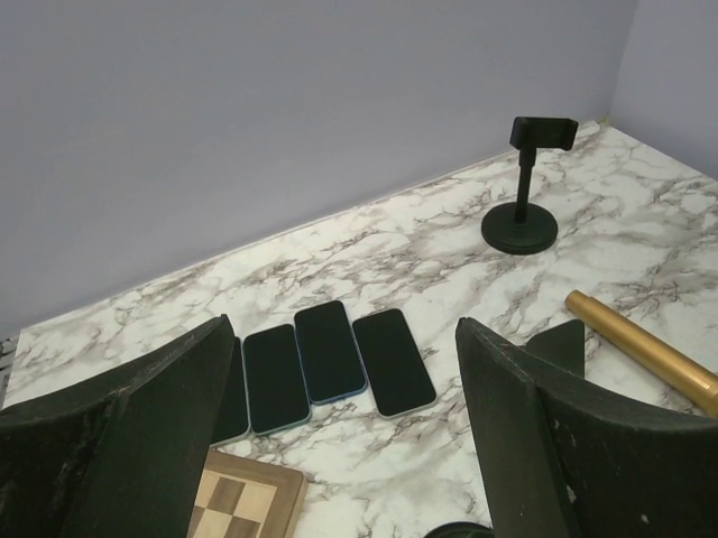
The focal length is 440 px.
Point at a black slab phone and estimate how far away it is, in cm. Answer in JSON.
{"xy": [277, 398], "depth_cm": 52.0}
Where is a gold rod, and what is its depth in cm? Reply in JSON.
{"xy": [681, 372], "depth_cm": 45.1}
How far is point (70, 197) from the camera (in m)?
0.596
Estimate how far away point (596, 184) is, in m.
0.736
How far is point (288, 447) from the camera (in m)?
0.485
